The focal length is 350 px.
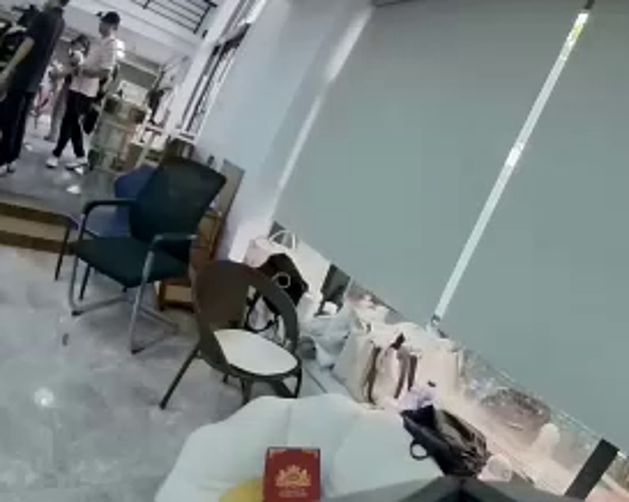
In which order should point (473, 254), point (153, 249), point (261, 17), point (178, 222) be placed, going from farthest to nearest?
point (261, 17) → point (178, 222) → point (153, 249) → point (473, 254)

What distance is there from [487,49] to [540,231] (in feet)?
3.462

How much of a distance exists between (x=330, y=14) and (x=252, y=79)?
3.525 ft

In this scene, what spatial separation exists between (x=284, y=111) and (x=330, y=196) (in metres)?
0.859

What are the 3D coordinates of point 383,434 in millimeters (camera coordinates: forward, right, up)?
(1008, 188, -581)

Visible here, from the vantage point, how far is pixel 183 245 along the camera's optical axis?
79.67 inches

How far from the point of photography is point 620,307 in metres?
0.777

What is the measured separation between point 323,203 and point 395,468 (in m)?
1.655

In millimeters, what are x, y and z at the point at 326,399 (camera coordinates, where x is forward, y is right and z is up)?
(1201, 18, -523)

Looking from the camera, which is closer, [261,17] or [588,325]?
[588,325]

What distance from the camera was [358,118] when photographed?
221.1cm

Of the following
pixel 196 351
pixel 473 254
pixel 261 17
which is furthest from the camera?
pixel 261 17

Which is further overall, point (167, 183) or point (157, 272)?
point (167, 183)

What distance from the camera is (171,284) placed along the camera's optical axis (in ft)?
8.169

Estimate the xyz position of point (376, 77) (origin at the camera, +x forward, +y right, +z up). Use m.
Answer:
(2.200, 0.334, 1.127)

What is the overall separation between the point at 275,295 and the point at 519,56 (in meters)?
1.608

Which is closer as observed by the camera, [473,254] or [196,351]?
[473,254]

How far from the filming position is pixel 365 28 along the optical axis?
254.0cm

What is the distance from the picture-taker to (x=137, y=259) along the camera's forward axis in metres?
1.867

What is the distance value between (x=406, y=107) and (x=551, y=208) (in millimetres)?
1086

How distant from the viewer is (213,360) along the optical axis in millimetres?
1337

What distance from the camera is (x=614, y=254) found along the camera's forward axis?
2.743 feet

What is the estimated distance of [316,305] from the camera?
2.001 metres
